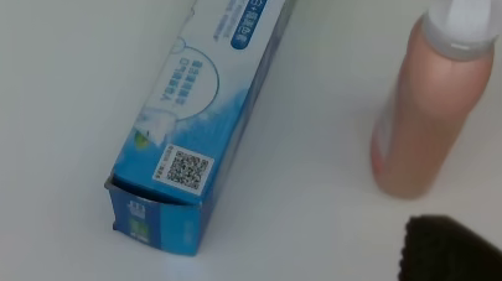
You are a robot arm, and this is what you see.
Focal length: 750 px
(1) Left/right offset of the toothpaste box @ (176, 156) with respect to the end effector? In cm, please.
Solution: right by 1.2cm
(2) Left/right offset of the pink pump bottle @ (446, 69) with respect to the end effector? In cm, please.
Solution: right by 11.5cm
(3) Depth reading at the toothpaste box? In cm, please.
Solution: 31.7cm
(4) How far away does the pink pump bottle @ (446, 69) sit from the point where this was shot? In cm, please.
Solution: 29.2cm
